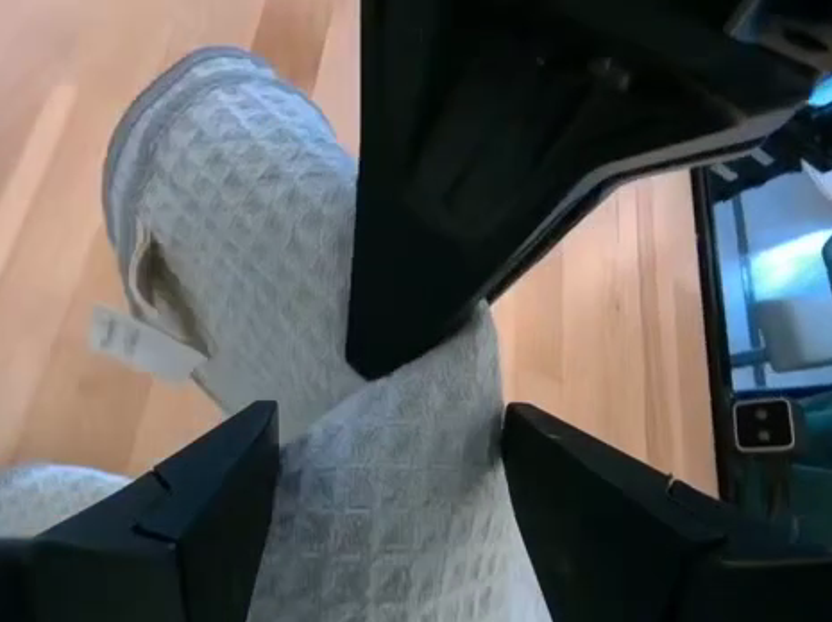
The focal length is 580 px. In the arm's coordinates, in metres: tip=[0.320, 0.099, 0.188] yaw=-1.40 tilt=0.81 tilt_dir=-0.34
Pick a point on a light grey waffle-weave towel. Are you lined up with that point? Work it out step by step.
Light grey waffle-weave towel: at (398, 565)
Going straight down, the gripper lands at: (394, 428)
Error right in the image ≈ -0.004 m
Error up in the image ≈ -0.024 m
Image right, in the arm's axes = (cos(yaw), sin(yaw)) = (cos(-1.40), sin(-1.40)) = (0.170, -0.985)
Image up, in the arm's axes = (-sin(yaw), cos(yaw)) = (0.985, 0.170)
Move = error right × image right + error up × image up = -0.004 × (0.170, -0.985) + (-0.024) × (0.985, 0.170) = (-0.024, 0.000) m
Goal = tip + move = (0.320, 0.099) + (-0.024, 0.000) = (0.296, 0.099) m
Length of the move = √((-0.024)² + 0.000²) = 0.024 m
Lined up (within 0.02 m)? 0.024 ≥ 0.02, so no
